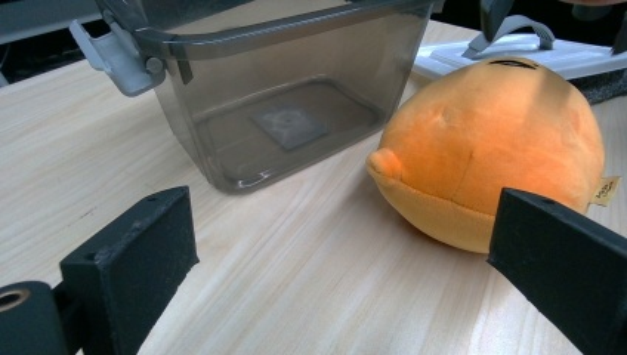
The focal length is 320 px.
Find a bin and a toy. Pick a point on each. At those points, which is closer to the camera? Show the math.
Bin: pixel (283, 111), depth ≈ 22.1 cm
Toy: pixel (490, 148), depth ≈ 16.1 cm
Comparison: 16.1 < 22.1
Closer to the camera: toy
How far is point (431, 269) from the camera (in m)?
0.209
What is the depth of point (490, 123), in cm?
16.5
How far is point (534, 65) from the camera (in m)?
0.191
